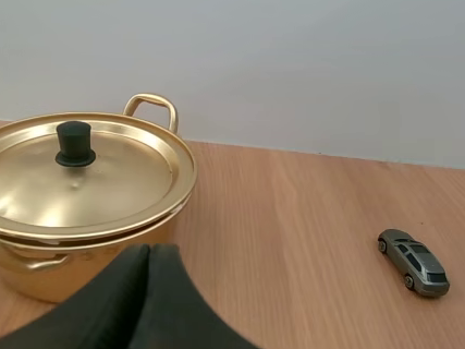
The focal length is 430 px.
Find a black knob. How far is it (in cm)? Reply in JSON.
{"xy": [75, 153], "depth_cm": 28.2}
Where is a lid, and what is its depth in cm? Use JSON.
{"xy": [71, 177], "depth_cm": 27.4}
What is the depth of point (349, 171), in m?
0.467
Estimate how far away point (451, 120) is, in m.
0.475
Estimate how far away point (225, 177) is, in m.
0.439
